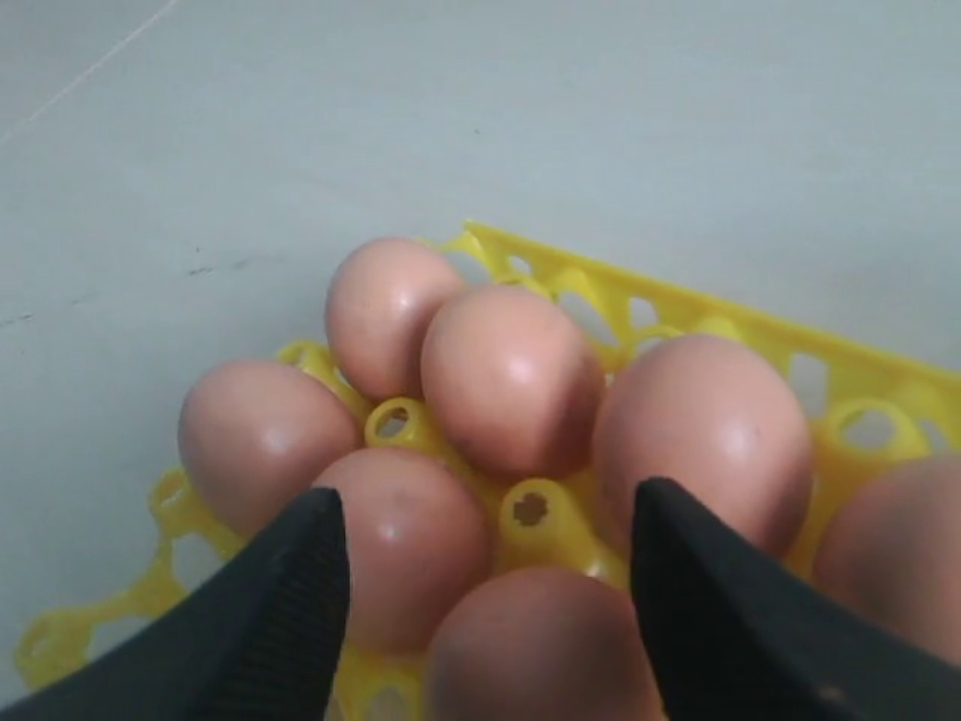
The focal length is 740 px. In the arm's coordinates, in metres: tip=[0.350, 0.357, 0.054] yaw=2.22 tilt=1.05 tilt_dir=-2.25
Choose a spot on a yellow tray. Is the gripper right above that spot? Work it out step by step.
Yellow tray: pixel (676, 308)
Spot straight below the gripper: (510, 562)
Error right in the picture ≈ 0.034 m
Error up in the picture ≈ 0.077 m
Picture right, in the arm's axes = (cos(yaw), sin(yaw)) = (cos(2.22), sin(2.22)) = (-0.605, 0.797)
Picture up, in the arm's axes = (-sin(yaw), cos(yaw)) = (-0.797, -0.605)
Move = error right × picture right + error up × picture up = 0.034 × (-0.605, 0.797) + 0.077 × (-0.797, -0.605) = (-0.082, -0.019) m
New position = tip + move = (0.350, 0.357) + (-0.082, -0.019) = (0.268, 0.338) m
Distance to move = √((-0.082)² + (-0.019)²) = 0.084 m
Lined up (within 0.02 m)? 0.084 ≥ 0.02, so no
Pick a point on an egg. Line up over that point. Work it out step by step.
Egg: pixel (533, 648)
Spot straight below the gripper: (510, 562)
Error right in the picture ≈ 0.005 m
Error up in the picture ≈ -0.015 m
Picture right, in the arm's axes = (cos(yaw), sin(yaw)) = (cos(2.22), sin(2.22)) = (-0.605, 0.797)
Picture up, in the arm's axes = (-sin(yaw), cos(yaw)) = (-0.797, -0.605)
Move = error right × picture right + error up × picture up = 0.005 × (-0.605, 0.797) + (-0.015) × (-0.797, -0.605) = (0.009, 0.013) m
New position = tip + move = (0.350, 0.357) + (0.009, 0.013) = (0.359, 0.370) m
Distance to move = √(0.009² + 0.013²) = 0.016 m
Lined up already (within 0.02 m)? 0.016 < 0.02, so yes
